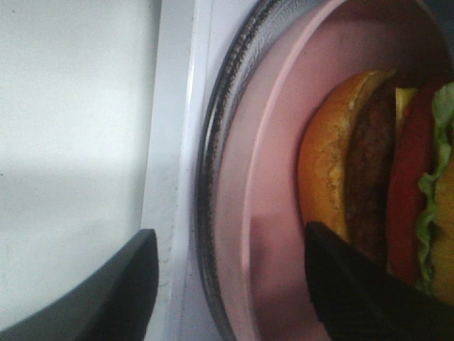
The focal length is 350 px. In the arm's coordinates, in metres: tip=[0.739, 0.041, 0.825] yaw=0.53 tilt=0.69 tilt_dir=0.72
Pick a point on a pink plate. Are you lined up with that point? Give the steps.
Pink plate: at (277, 214)
Spot straight below the gripper: (227, 249)
Error right in the image ≈ 0.048 m
Error up in the image ≈ -0.007 m (measured parallel to the ground, though from here the point appears above the landing spot)
Image right, in the arm's axes = (cos(yaw), sin(yaw)) = (cos(0.53), sin(0.53)) = (0.863, 0.506)
Image up, in the arm's axes = (-sin(yaw), cos(yaw)) = (-0.506, 0.863)
Move = error right × image right + error up × image up = 0.048 × (0.863, 0.506) + (-0.007) × (-0.506, 0.863) = (0.045, 0.018) m
Target = tip + move = (0.739, 0.041) + (0.045, 0.018) = (0.784, 0.059) m
Length of the move = √(0.045² + 0.018²) = 0.048 m
Lined up (within 0.02 m)? 0.048 ≥ 0.02, so no
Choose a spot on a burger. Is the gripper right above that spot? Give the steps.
Burger: at (369, 178)
Spot straight below the gripper: (227, 249)
Error right in the image ≈ 0.058 m
Error up in the image ≈ 0.018 m
Image right, in the arm's axes = (cos(yaw), sin(yaw)) = (cos(0.53), sin(0.53)) = (0.863, 0.506)
Image up, in the arm's axes = (-sin(yaw), cos(yaw)) = (-0.506, 0.863)
Move = error right × image right + error up × image up = 0.058 × (0.863, 0.506) + 0.018 × (-0.506, 0.863) = (0.041, 0.045) m
Target = tip + move = (0.739, 0.041) + (0.041, 0.045) = (0.780, 0.086) m
Length of the move = √(0.041² + 0.045²) = 0.061 m
Lined up (within 0.02 m)? 0.061 ≥ 0.02, so no
